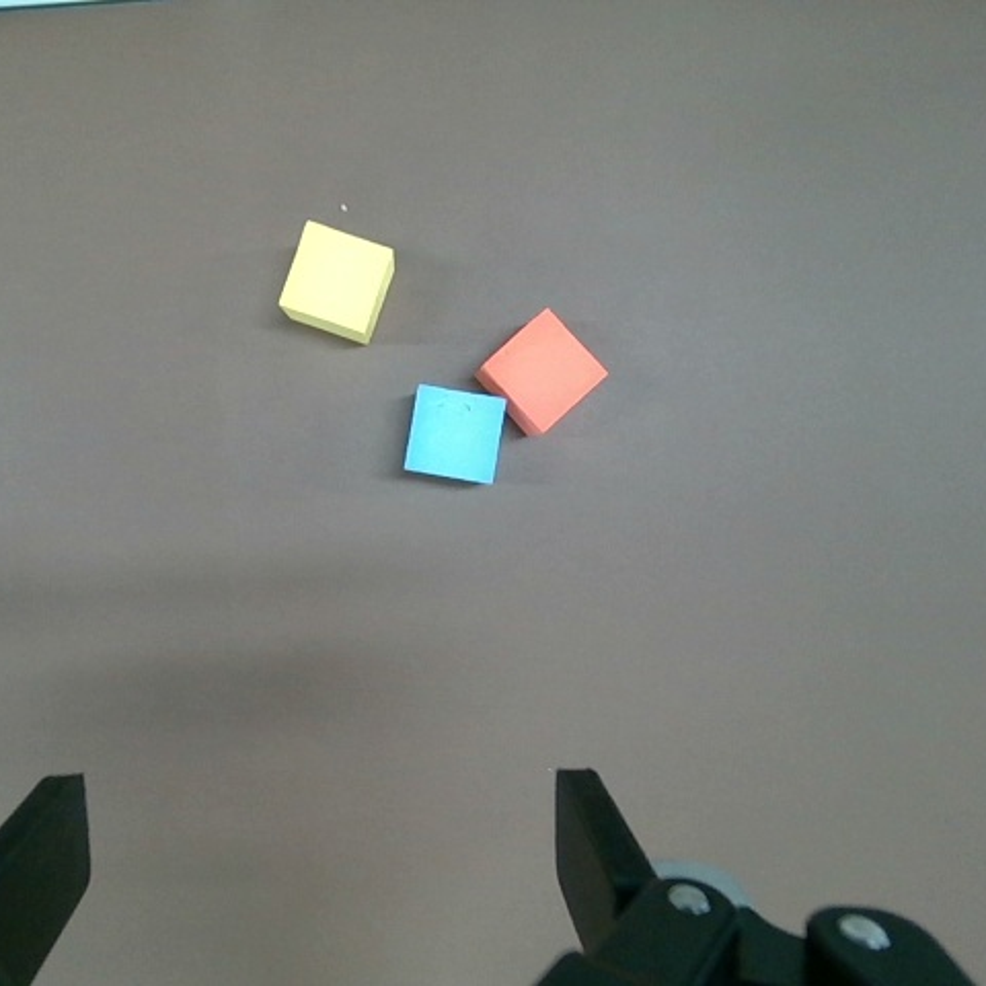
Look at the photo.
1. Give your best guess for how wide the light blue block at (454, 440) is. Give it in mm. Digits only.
58
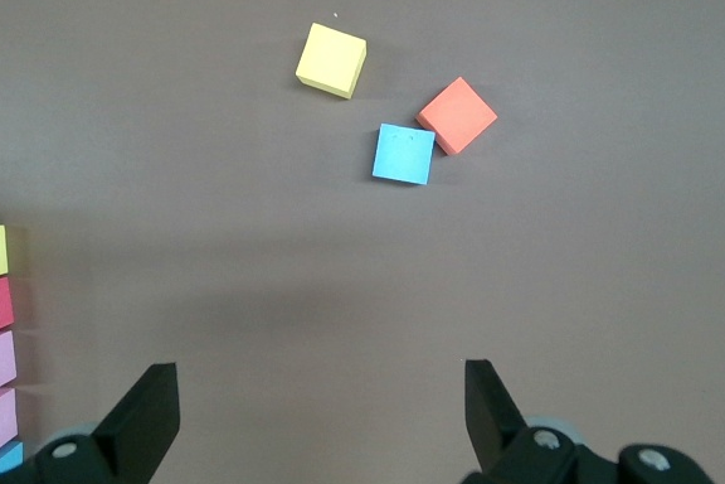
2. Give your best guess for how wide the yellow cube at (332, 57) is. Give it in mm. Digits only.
64
